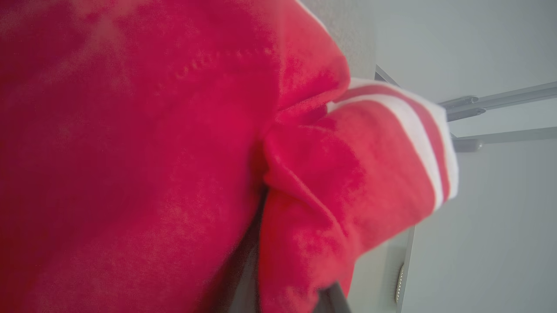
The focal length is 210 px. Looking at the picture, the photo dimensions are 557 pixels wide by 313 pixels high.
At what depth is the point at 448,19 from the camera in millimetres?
412

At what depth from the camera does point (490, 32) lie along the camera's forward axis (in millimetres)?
407

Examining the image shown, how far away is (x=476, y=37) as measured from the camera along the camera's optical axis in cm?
42.6

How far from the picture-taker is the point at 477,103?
1.947ft

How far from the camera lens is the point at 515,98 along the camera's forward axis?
0.54 metres

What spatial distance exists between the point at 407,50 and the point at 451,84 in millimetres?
177

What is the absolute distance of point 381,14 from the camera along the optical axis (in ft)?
1.46

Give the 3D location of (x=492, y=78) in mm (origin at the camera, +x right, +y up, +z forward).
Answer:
(530, 238, 503)

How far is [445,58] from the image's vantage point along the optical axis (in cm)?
49.8

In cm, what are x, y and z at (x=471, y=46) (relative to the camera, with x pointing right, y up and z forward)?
(42.5, 28.2, 44.9)

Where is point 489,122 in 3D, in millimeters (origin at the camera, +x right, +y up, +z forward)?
(658, 161, 641)

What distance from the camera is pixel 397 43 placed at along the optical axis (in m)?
0.50

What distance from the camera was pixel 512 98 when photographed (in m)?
0.54
